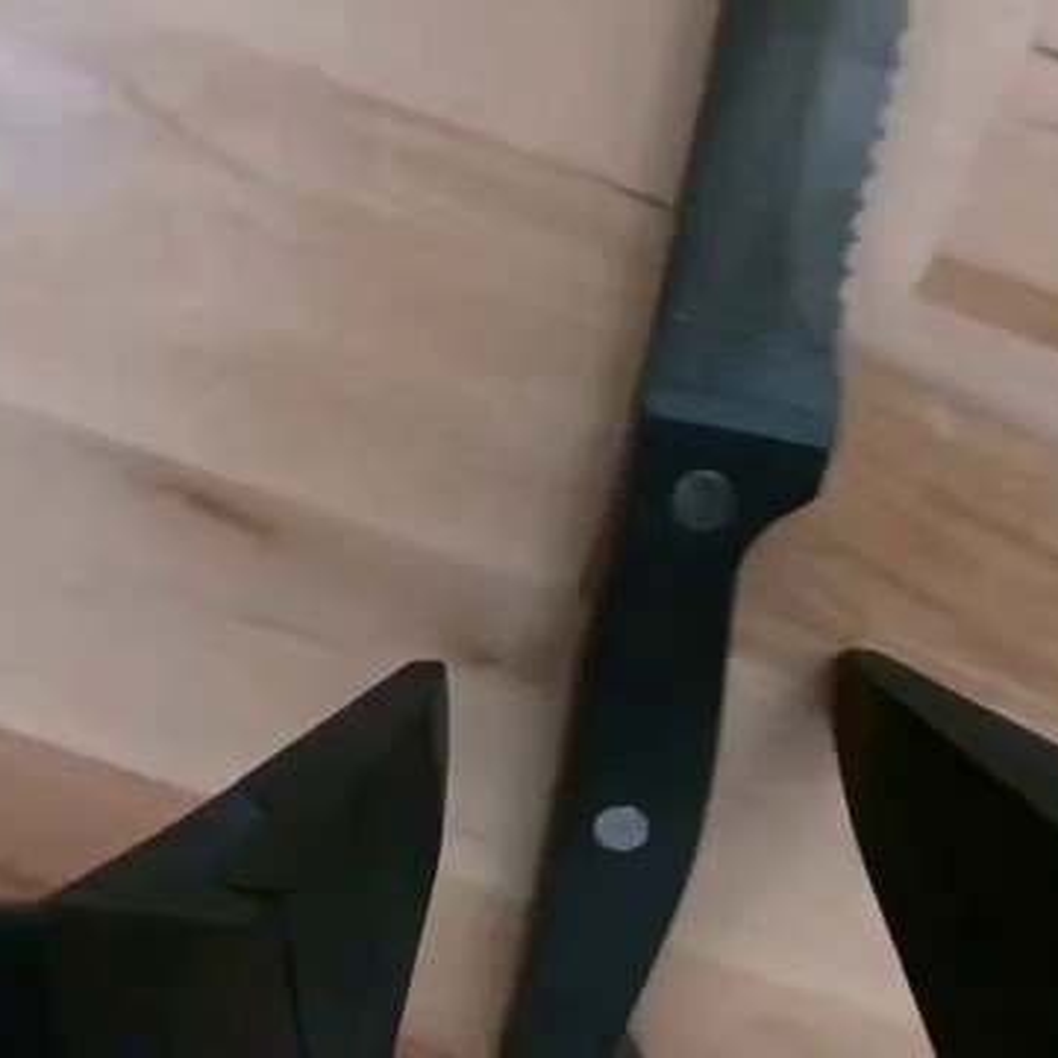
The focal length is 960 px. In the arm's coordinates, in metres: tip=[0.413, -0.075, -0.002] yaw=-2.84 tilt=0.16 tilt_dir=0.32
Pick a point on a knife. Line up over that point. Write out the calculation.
Knife: at (739, 392)
Going straight down, the gripper lands at: (642, 698)
Gap right in the picture ≈ 0.007 m
Gap up in the picture ≈ 0.037 m
Picture right, in the arm's axes = (cos(yaw), sin(yaw)) = (cos(-2.84), sin(-2.84)) = (-0.955, -0.297)
Picture up, in the arm's axes = (-sin(yaw), cos(yaw)) = (0.297, -0.955)
Move = gap right × picture right + gap up × picture up = 0.007 × (-0.955, -0.297) + 0.037 × (0.297, -0.955) = (0.004, -0.037) m
New position = tip + move = (0.413, -0.075) + (0.004, -0.037) = (0.417, -0.112) m
Distance to move = √(0.004² + (-0.037)²) = 0.037 m
Lined up to begin with (within 0.02 m)? 0.037 ≥ 0.02, so no
